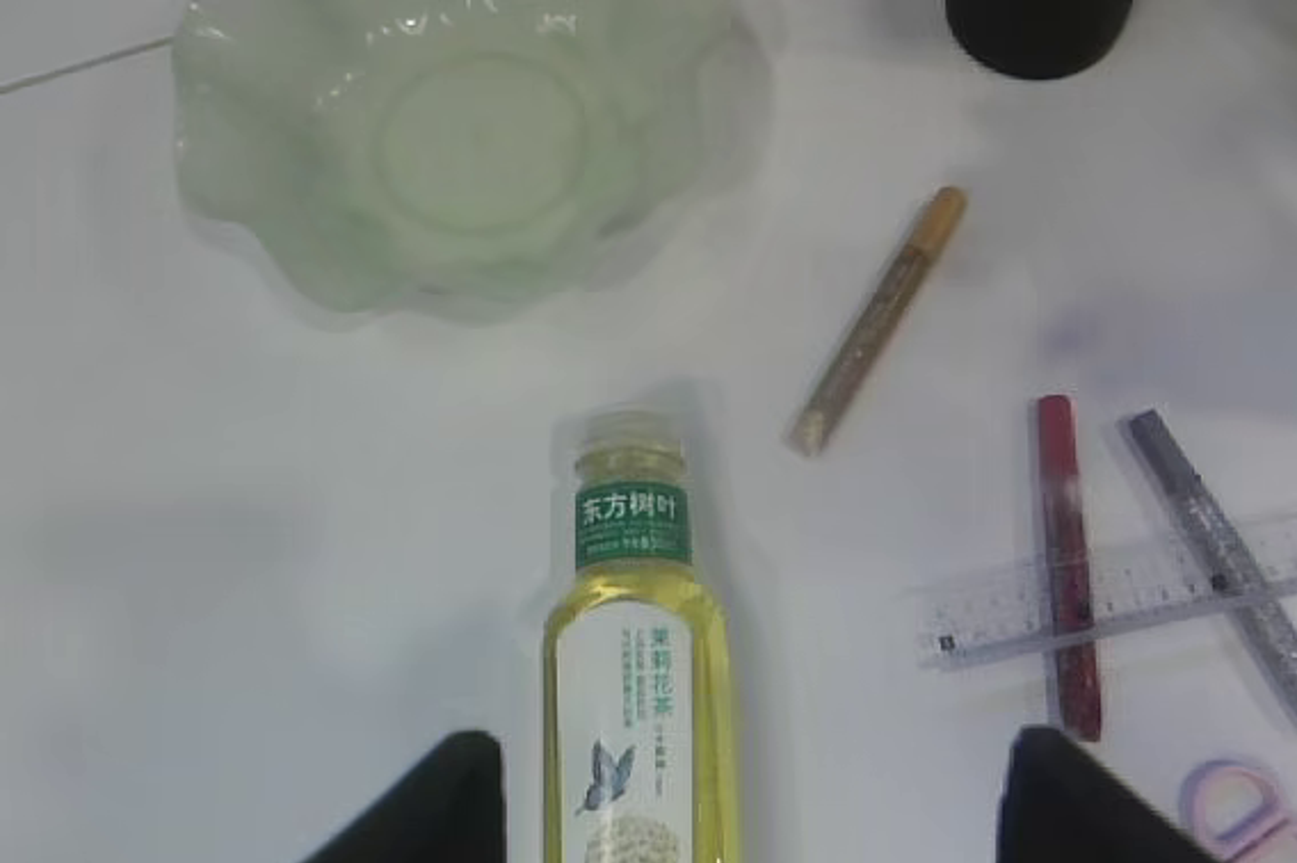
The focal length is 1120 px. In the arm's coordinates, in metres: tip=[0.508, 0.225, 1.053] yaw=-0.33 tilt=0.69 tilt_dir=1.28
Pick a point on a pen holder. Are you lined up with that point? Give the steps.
Pen holder: pixel (1040, 35)
Spot straight below the gripper: (759, 859)
Gap right in the picture ~ 0.116 m
Gap up in the picture ~ 0.331 m
Picture right, in the arm's axes = (cos(yaw), sin(yaw)) = (cos(-0.33), sin(-0.33)) = (0.946, -0.324)
Picture up, in the arm's axes = (-sin(yaw), cos(yaw)) = (0.324, 0.946)
Move = gap right * picture right + gap up * picture up = 0.116 * (0.946, -0.324) + 0.331 * (0.324, 0.946) = (0.217, 0.276) m
Goal = tip + move = (0.508, 0.225) + (0.217, 0.276) = (0.725, 0.501) m
Distance to move = sqrt(0.217**2 + 0.276**2) = 0.351 m
Lined up (within 0.02 m)? 0.351 >= 0.02, so no
